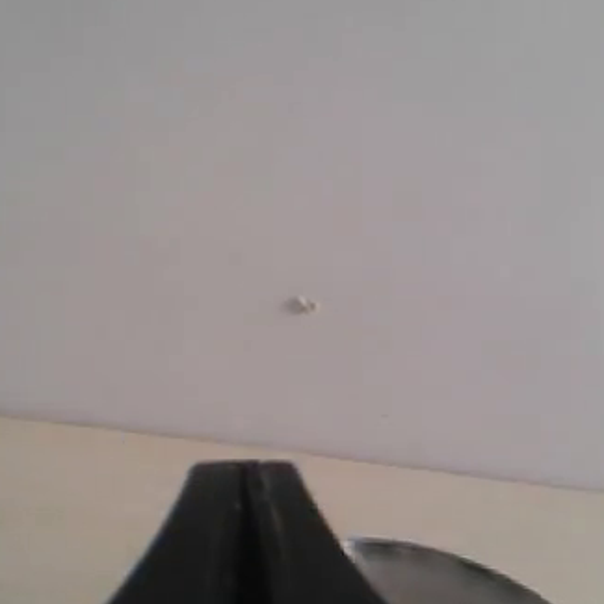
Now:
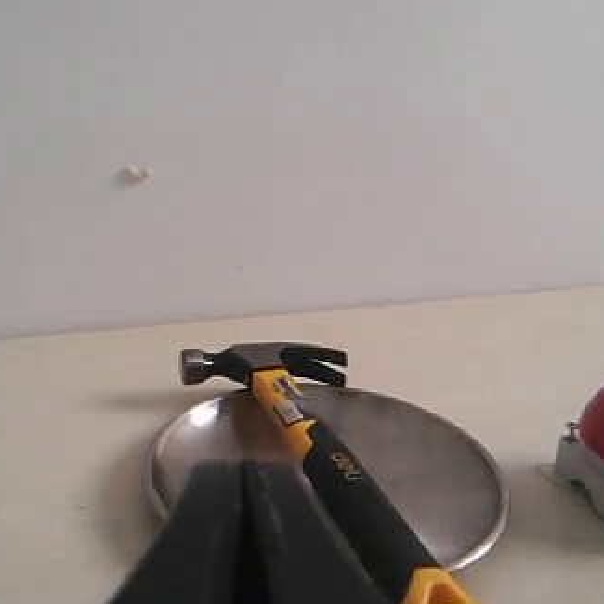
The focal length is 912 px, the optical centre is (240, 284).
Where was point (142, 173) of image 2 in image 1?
[309, 305]
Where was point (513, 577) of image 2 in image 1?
out of view
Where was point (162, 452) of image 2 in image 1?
hidden
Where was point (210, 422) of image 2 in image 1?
hidden
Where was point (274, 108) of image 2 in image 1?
[446, 269]
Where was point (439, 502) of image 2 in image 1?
out of view
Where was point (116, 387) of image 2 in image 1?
hidden
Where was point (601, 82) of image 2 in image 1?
out of view
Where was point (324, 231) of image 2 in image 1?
[472, 396]
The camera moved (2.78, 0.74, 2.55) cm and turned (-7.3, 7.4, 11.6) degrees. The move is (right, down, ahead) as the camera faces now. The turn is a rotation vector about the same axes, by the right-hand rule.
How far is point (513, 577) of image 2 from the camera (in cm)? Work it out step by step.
In image 1: out of view, so can't triangulate
Depth ≈ 46.0 cm
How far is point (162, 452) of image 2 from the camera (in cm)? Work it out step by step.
In image 1: hidden, so can't triangulate
Depth ≈ 52.8 cm
